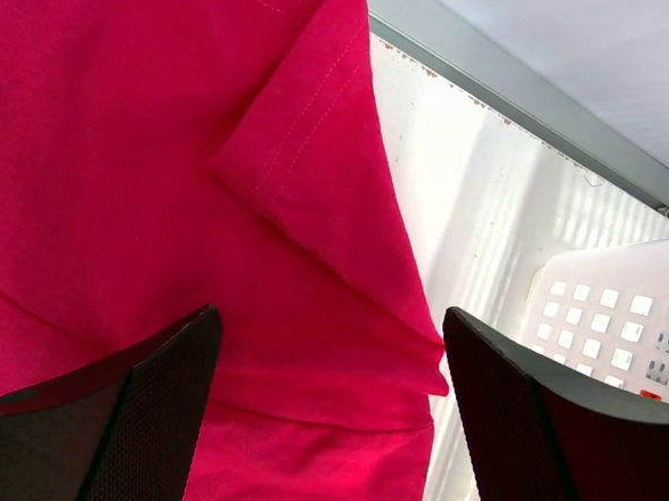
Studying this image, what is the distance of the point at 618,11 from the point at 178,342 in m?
0.193

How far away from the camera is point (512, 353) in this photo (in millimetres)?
100

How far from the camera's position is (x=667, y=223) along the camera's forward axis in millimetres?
272

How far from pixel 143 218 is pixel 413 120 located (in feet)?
0.353

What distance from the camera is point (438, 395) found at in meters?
0.195

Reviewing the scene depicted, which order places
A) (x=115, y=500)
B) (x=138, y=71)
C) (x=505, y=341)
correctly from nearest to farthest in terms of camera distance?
(x=115, y=500) < (x=505, y=341) < (x=138, y=71)

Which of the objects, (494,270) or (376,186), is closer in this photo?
(376,186)

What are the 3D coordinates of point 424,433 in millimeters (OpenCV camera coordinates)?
(40, 81, 195)

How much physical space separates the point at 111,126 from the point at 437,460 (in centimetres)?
19.8

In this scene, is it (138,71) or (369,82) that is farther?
(369,82)

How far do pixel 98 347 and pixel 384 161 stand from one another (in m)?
0.117

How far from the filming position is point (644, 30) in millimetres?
173

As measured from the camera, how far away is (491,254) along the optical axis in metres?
0.209

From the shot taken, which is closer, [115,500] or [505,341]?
[115,500]

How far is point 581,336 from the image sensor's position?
0.589 feet

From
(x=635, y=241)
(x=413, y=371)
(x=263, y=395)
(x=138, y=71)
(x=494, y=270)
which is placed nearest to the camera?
(x=138, y=71)

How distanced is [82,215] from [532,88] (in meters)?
0.210

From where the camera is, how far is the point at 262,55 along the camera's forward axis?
14.8cm

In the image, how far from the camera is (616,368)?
0.160 m

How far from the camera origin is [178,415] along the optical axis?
11.0 cm

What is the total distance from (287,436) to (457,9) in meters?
0.192

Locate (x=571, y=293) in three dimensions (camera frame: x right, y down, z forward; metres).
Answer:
(0.103, 0.019, 0.192)

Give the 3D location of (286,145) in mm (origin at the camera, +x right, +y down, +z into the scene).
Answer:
(-16, -36, 153)
